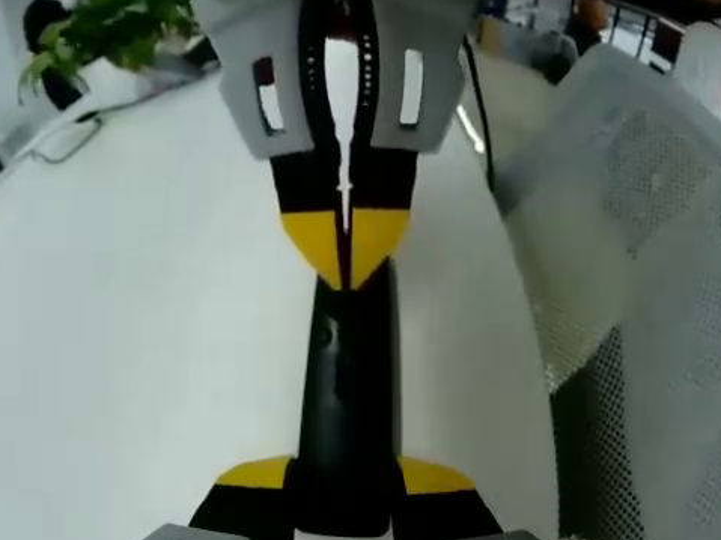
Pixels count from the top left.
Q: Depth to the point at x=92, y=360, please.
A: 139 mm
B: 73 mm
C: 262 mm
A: A: 139 mm
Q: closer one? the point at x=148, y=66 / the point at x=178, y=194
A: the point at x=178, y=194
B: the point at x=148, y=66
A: A: the point at x=178, y=194
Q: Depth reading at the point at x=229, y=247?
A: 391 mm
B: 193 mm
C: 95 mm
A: B: 193 mm
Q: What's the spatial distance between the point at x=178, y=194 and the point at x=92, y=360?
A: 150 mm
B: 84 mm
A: A: 150 mm
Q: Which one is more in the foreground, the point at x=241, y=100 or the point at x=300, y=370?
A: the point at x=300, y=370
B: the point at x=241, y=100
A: B: the point at x=241, y=100
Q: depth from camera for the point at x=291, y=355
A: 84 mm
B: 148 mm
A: B: 148 mm
